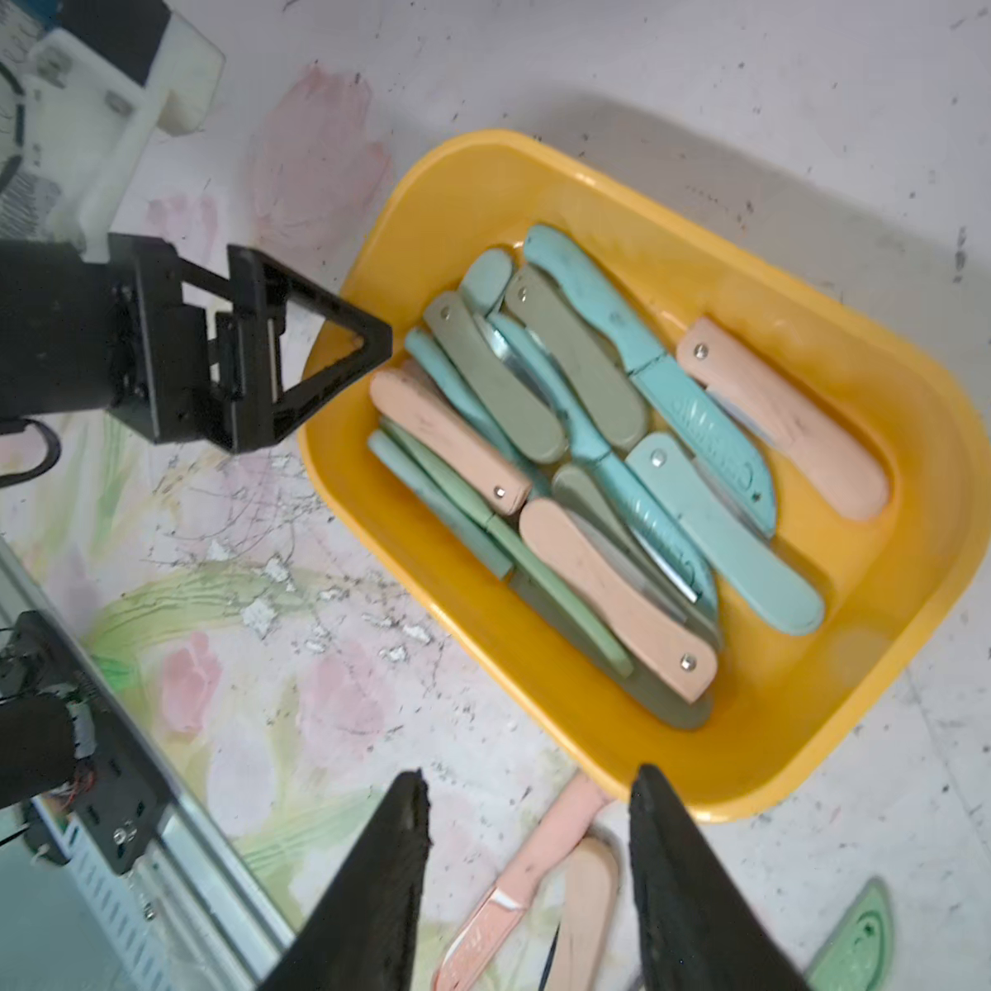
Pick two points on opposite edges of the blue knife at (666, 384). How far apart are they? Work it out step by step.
Physical span ≈ 16.1 cm
Endpoints: (533, 227), (776, 512)
Apparent span = sqrt((776 - 533)^2 + (512 - 227)^2) = 375 px
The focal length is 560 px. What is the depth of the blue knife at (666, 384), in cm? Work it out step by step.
Distance = focal length * physical span / apparent span = 560 * 16.1 / 375 = 24.0 cm
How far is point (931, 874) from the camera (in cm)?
20.7
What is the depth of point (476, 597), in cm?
24.0
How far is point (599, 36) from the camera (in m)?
0.271
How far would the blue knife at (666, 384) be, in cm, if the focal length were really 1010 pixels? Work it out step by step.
Distance = focal length * physical span / apparent span = 1010 * 16.1 / 375 = 43.4 cm
